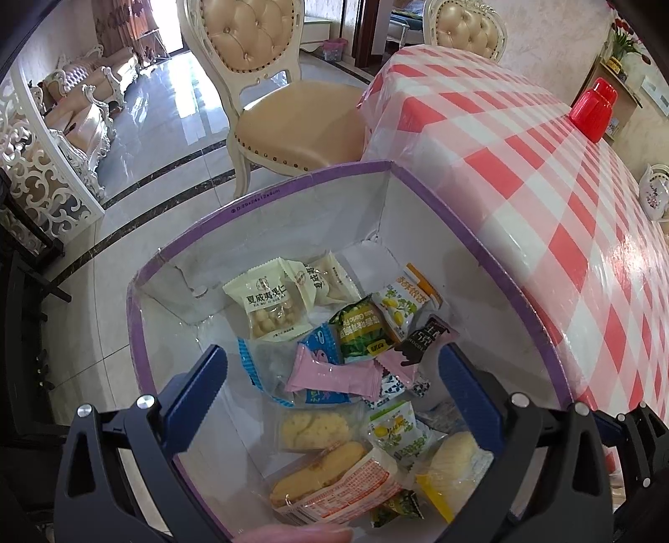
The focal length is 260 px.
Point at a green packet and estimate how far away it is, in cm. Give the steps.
Pixel: (366, 336)
Edges: (347, 306), (372, 357)
Span in the image = √((372 - 347)² + (357 - 306)²) = 57 px
True span ≈ 5.4 cm
Depth = focal length × true span / span in the image = 260 × 5.4 / 57 = 24.6 cm
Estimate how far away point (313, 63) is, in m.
1.973
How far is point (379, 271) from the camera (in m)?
0.284
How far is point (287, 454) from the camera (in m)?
0.198
